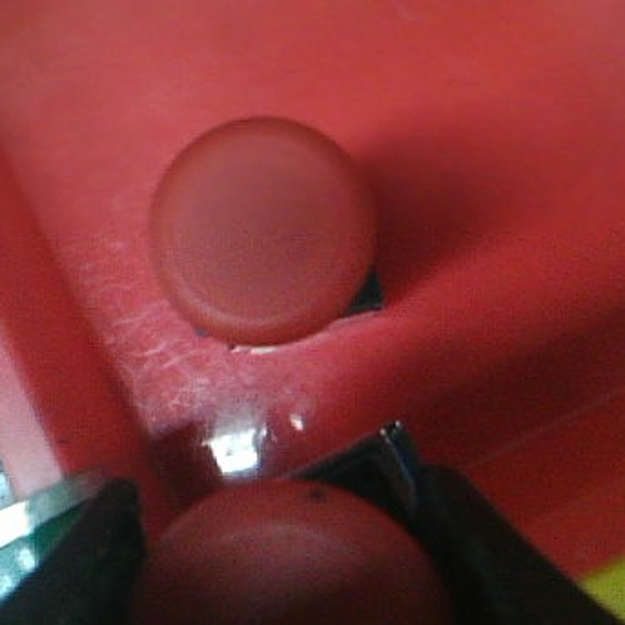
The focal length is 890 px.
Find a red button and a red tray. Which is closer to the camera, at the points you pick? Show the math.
Red button: at (263, 210), depth ≈ 15.2 cm
Red tray: at (591, 88), depth ≈ 22.4 cm
Comparison: 15.2 < 22.4
Closer: red button
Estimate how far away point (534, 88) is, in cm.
22.6
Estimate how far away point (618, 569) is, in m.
0.19
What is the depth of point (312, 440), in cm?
22.0
